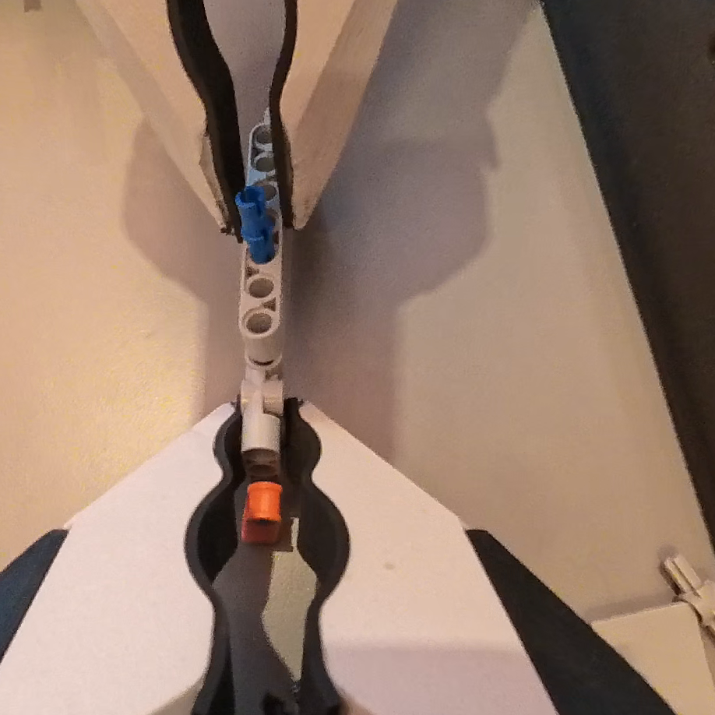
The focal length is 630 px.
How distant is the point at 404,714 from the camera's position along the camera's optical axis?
6.3 centimetres

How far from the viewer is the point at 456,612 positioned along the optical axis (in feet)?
0.257

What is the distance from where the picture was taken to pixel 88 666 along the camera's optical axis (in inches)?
2.52

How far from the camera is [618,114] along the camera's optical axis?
0.607 ft

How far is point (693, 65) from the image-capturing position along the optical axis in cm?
18.0

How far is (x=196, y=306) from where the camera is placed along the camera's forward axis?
0.536 feet

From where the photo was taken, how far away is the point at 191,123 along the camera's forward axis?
0.362 ft

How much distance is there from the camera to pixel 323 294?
0.168 meters

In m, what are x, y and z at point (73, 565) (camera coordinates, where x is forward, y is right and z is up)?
(0.079, -0.040, -0.030)

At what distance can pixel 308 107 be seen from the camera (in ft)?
0.361
